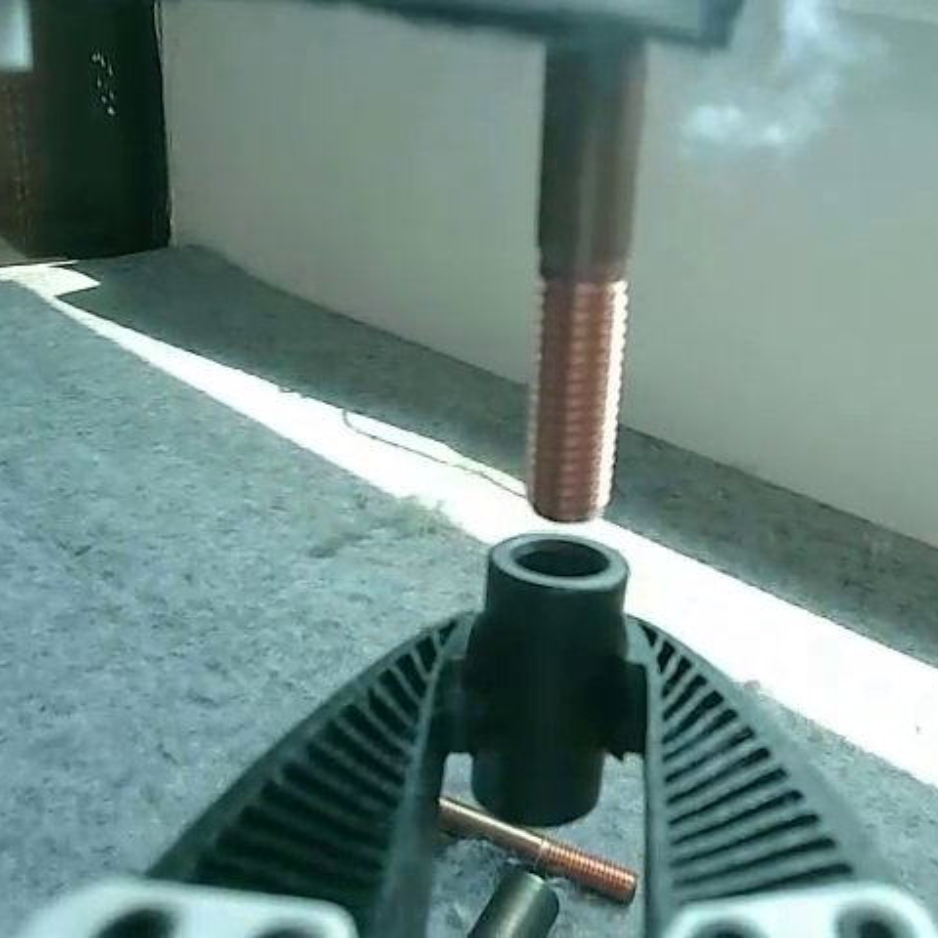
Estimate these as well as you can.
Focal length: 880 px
What's the camera's distance to the sleeve at pixel x=552, y=684? Tell me briefly.
Close to 12 centimeters.

Planning a pinch grasp: is the sleeve at pixel x=552, y=684 narrower than the 4.4 centimeters finger gap?
Yes.

Give me a length estimate for the sleeve at pixel x=552, y=684. Tell me briefly.
It measures roughly 4 centimeters.

